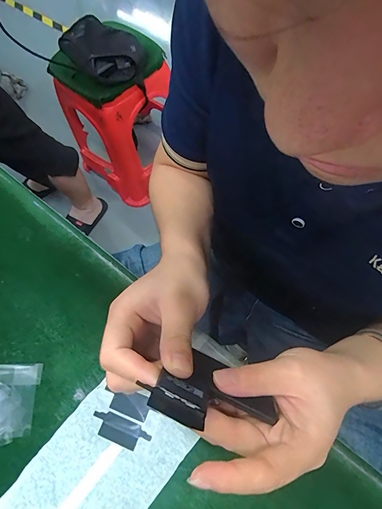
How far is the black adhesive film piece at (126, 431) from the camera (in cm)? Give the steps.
Opposite edges: (93, 414), (149, 441)
True size ≈ 5.0 cm
Size in the image = √((149 - 93)² + (441 - 414)²) = 62 px
Focal length ≈ 320 px
Distance from the camera = focal length × true size / size in the image = 320 × 5.0 / 62 = 25.8 cm
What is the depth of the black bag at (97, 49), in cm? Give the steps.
Opposite edges: (59, 38), (142, 78)
True size ≈ 25.3 cm
Size in the image = √((142 - 59)² + (78 - 38)²) = 92 px
Distance from the camera = focal length × true size / size in the image = 320 × 25.3 / 92 = 88.0 cm
